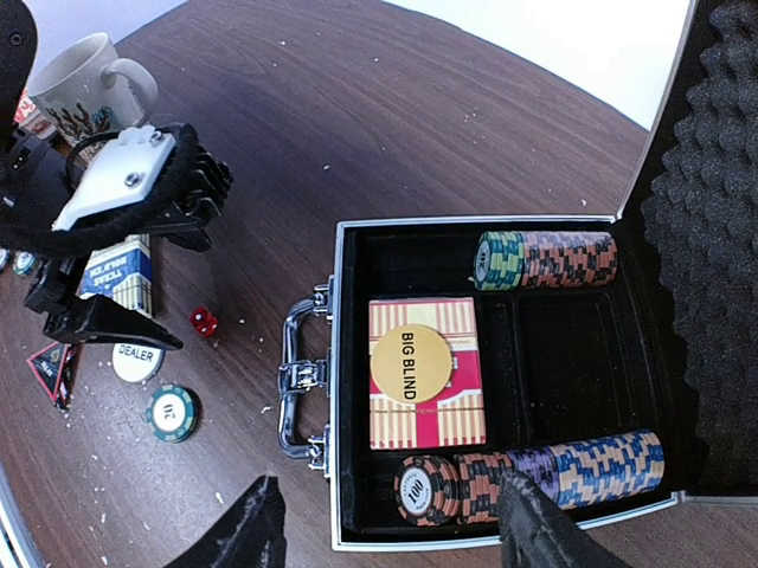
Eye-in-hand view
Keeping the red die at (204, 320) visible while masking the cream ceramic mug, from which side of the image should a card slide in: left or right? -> left
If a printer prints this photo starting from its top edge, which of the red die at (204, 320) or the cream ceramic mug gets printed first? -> the cream ceramic mug
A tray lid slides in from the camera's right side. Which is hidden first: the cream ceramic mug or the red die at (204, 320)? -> the red die
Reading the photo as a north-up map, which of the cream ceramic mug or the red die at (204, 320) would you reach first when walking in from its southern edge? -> the red die
